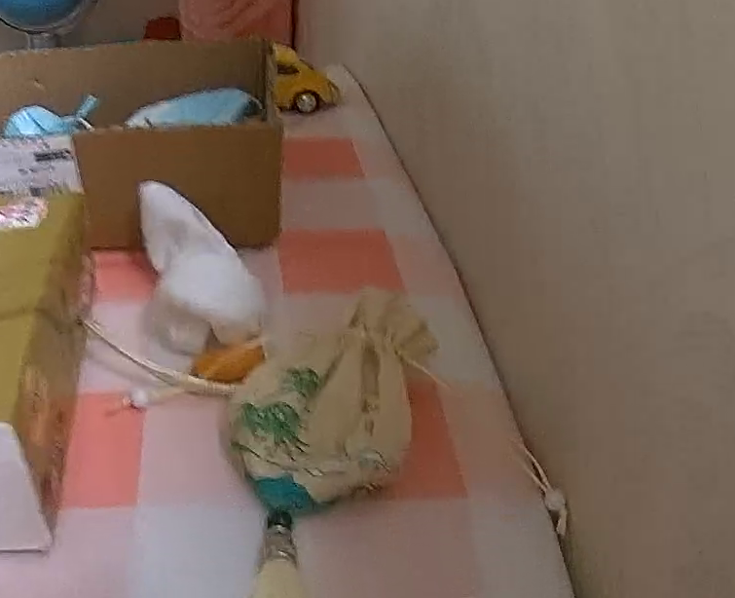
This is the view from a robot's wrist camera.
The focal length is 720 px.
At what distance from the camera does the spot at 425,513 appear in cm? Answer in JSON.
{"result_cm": 23.0}
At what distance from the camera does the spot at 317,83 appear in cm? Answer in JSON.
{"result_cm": 49.8}
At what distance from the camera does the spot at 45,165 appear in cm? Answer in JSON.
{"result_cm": 29.9}
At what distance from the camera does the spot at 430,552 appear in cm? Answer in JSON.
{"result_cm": 21.8}
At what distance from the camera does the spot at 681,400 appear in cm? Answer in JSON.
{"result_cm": 17.8}
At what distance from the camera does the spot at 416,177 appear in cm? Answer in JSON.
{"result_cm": 42.4}
